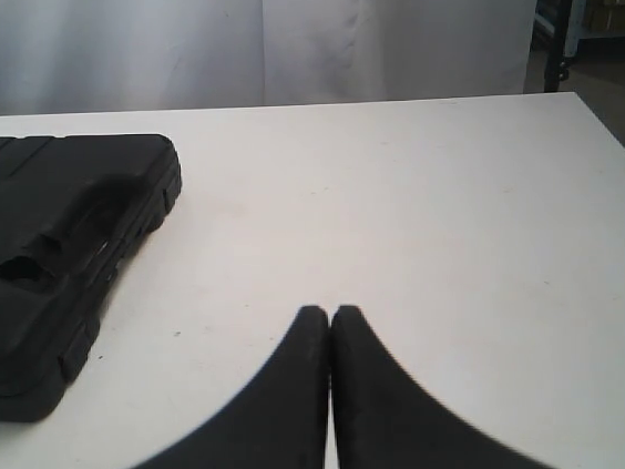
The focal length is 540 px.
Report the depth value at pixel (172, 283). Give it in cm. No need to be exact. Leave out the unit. 42
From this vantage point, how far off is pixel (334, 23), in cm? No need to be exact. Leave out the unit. 77
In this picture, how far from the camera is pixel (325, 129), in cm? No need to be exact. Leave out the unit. 62
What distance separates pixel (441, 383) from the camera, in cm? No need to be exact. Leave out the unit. 33
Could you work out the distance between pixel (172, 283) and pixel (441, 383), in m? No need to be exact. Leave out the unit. 0.21
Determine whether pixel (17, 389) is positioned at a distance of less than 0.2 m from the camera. no
